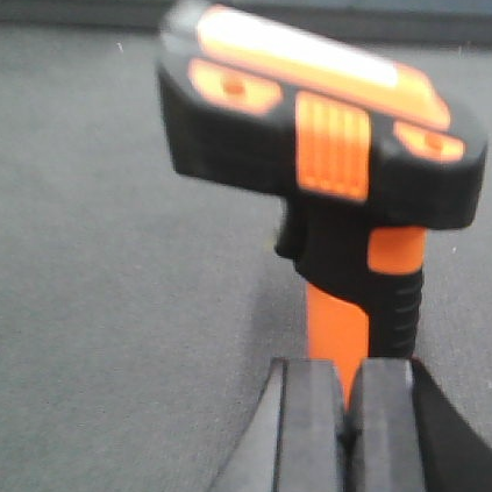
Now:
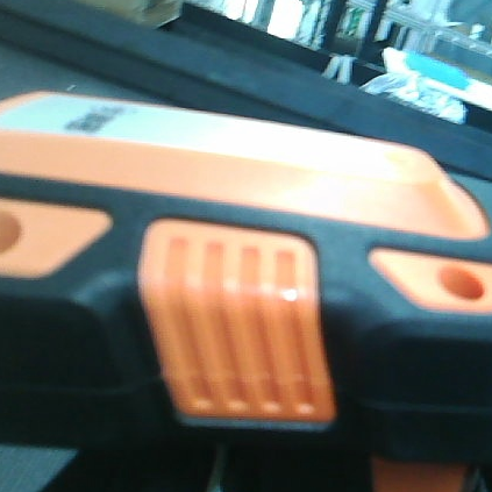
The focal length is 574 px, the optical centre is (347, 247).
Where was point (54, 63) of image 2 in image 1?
[100, 29]
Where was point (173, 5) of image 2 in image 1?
out of view
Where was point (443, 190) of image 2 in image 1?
moved
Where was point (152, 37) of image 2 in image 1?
out of view
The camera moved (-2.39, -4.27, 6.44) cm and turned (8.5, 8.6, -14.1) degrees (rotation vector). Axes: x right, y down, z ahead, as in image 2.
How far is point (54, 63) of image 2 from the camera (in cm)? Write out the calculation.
Same point in image 1: (100, 29)
Lens distortion: small
Corrected for the turn = (100, 29) rotated by (-8.5, -8.6, 14.1) degrees = (61, 46)
Shift in y = 46 - 63 = -17 px
Pixels from centre = 46 - 247 = -201 px
Depth = (focal length × move down - pixels from centre × move ahead) / shift = (574 × (-4.27) - (-201) × 6.44) / (-17) = (-2450.98 - (-1294.44)) / (-17) = -1156.54 / (-17) = 68.0 cm
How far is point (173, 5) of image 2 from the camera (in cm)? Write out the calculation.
Same point in image 1: out of view, so can't triangulate
Depth ≈ 89.8 cm
